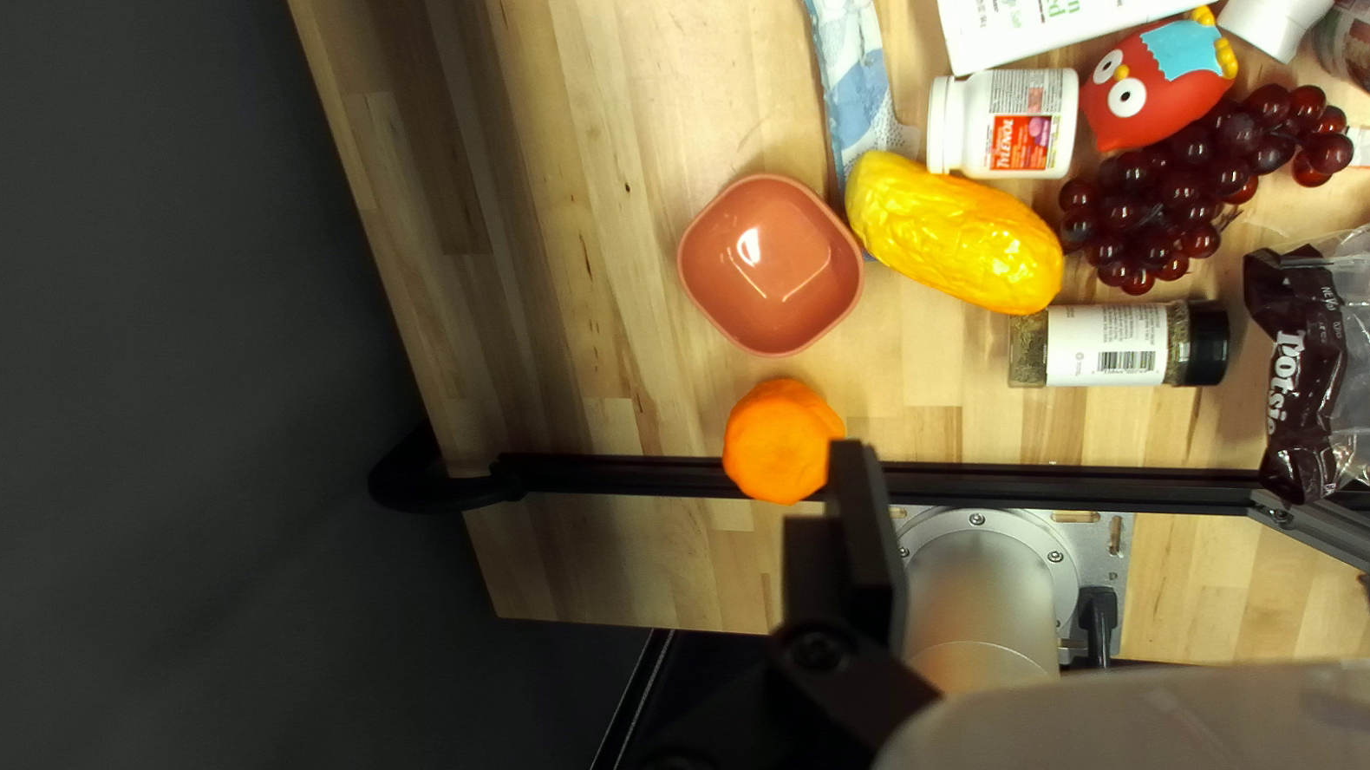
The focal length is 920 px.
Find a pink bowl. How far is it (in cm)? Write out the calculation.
Pixel: (770, 265)
Opposite edges: (711, 199), (830, 330)
Span in the image = sqrt((830 - 711)^2 + (330 - 199)^2) = 177 px
True span ≈ 9.6 cm
Depth = focal length * true span / span in the image = 920 * 9.6 / 177 = 49.9 cm
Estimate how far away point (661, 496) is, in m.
0.625
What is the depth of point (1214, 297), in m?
0.482
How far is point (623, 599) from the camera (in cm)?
70.7
